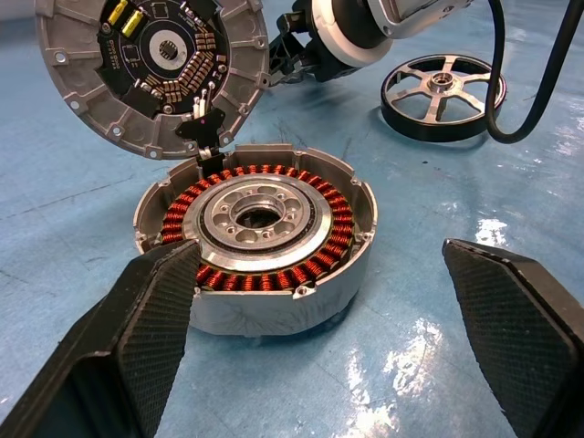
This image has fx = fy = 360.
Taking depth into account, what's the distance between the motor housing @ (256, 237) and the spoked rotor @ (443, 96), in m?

0.20 metres

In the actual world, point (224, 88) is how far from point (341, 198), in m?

0.08 metres

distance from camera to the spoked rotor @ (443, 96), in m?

0.26 metres

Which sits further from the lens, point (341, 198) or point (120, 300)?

Point (341, 198)

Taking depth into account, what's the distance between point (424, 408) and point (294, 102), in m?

0.25 metres

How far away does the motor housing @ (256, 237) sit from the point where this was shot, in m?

0.14 metres

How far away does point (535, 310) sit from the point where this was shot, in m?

0.07 metres

